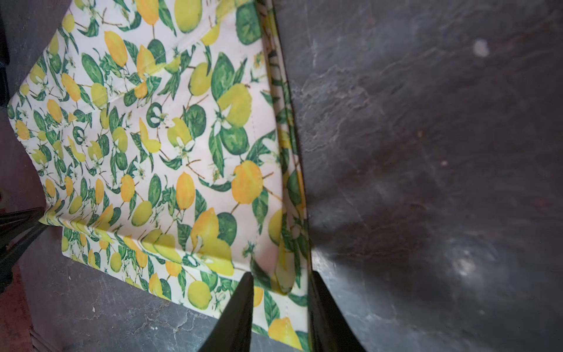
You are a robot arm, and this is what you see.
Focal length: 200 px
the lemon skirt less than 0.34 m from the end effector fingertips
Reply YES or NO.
YES

